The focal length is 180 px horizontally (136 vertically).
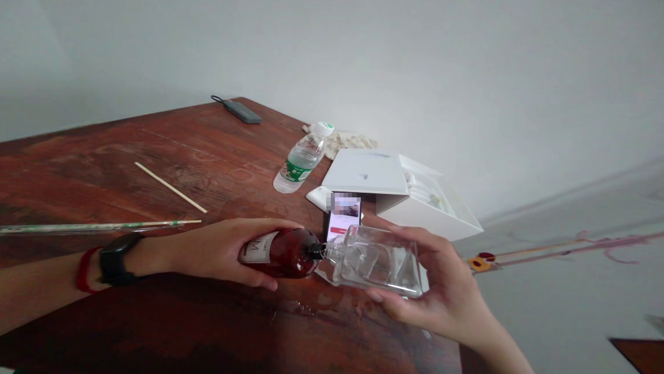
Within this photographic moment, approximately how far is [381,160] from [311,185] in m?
0.263

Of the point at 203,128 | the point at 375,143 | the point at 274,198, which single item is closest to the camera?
the point at 274,198

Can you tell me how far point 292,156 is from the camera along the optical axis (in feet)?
1.112

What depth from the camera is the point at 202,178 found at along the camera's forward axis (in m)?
0.343

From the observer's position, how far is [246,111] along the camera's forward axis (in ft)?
1.936

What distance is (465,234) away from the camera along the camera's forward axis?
1.646 ft

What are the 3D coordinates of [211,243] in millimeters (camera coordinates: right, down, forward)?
(-131, 82, 186)

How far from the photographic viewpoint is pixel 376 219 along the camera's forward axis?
507mm

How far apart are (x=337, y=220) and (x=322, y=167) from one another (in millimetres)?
270

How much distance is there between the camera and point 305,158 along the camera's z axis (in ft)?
1.130

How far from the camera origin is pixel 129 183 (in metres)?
0.262

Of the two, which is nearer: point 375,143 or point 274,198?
point 274,198

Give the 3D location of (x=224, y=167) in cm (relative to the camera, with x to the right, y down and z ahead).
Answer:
(-25.2, -6.0, 39.2)

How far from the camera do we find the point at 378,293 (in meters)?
0.167

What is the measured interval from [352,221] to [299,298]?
20.1cm

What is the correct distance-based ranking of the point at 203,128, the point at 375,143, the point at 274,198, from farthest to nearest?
the point at 375,143 → the point at 203,128 → the point at 274,198

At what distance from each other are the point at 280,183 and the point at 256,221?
0.207 meters

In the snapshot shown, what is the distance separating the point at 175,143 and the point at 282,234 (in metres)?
0.405

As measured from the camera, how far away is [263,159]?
1.592 feet

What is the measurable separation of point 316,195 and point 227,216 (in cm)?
20.3

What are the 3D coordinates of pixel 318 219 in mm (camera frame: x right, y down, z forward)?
(-32, 96, 410)
